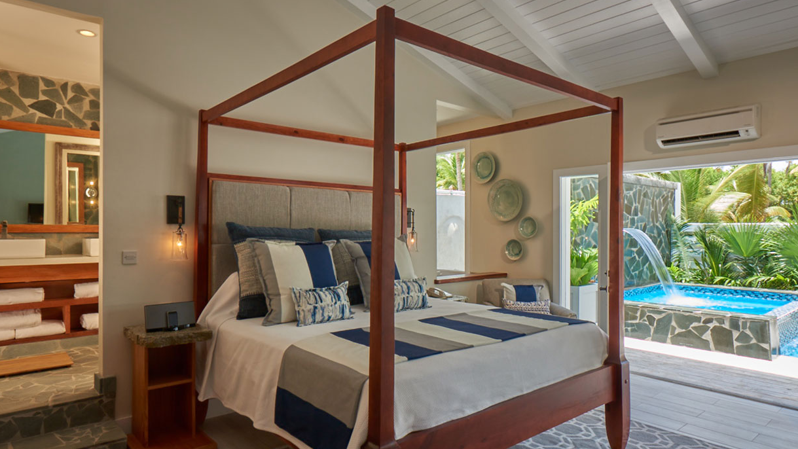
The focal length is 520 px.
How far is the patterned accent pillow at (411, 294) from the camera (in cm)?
371.7
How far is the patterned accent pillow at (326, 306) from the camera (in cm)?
324.2
